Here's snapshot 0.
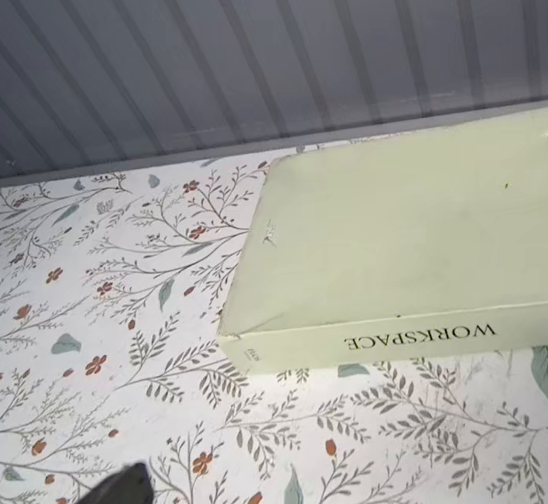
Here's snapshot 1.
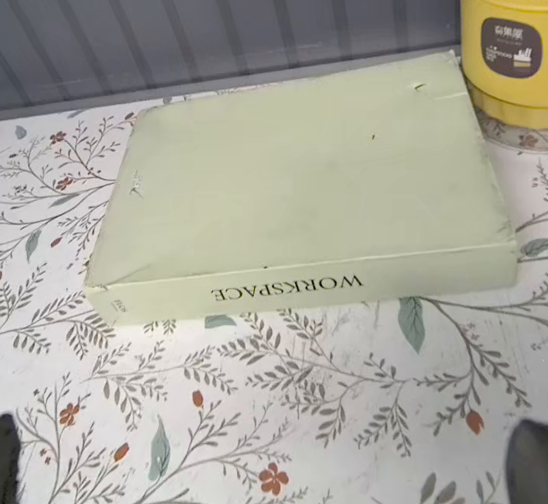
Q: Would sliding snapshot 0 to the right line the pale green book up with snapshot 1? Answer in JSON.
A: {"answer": "no"}
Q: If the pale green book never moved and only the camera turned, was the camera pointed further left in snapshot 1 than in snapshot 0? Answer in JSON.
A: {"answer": "no"}
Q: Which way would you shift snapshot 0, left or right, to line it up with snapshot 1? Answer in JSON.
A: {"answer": "left"}
